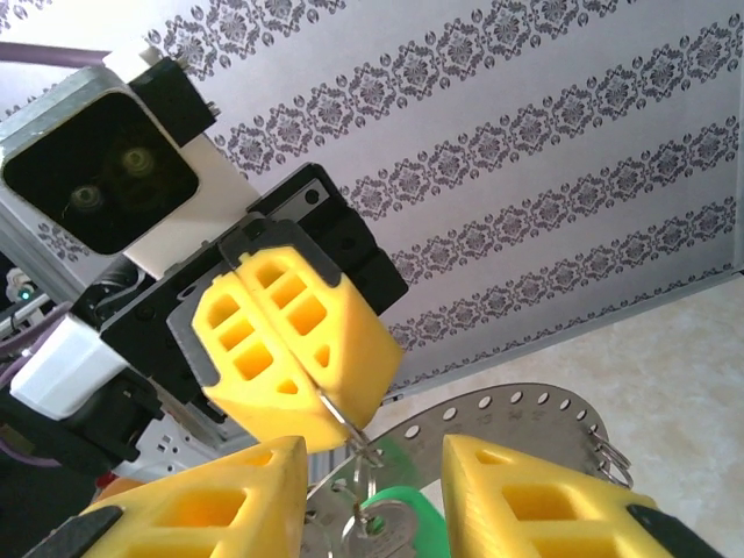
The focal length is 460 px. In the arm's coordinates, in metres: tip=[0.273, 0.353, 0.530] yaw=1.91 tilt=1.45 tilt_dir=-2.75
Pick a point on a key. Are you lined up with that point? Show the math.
Key: pixel (393, 520)
Spot straight below the gripper: (411, 510)
Error right in the image ≈ -0.004 m
Error up in the image ≈ -0.001 m
Image right, in the arm's axes = (cos(yaw), sin(yaw)) = (cos(1.91), sin(1.91)) = (-0.333, 0.943)
Image up, in the arm's axes = (-sin(yaw), cos(yaw)) = (-0.943, -0.333)
Move = error right × image right + error up × image up = -0.004 × (-0.333, 0.943) + (-0.001) × (-0.943, -0.333) = (0.002, -0.003) m
New position = tip + move = (0.273, 0.353) + (0.002, -0.003) = (0.275, 0.350) m
Length of the move = √(0.002² + (-0.003)²) = 0.004 m
Lined up (within 0.02 m)? 0.004 < 0.02, so yes
